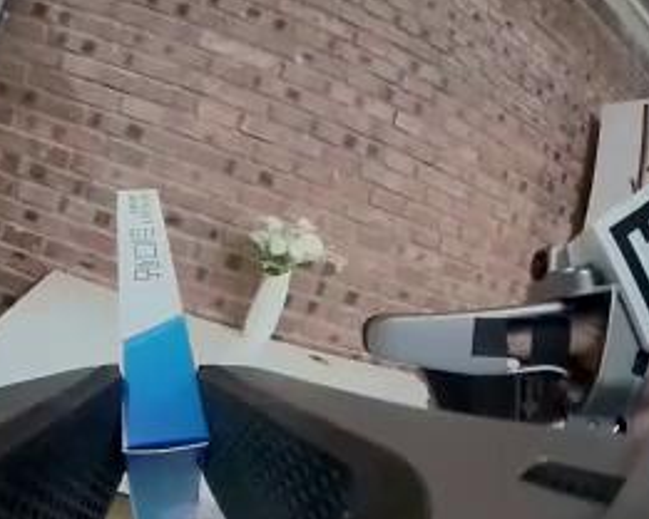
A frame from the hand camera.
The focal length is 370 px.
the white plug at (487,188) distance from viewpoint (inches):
Not found
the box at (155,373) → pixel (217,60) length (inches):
37.4
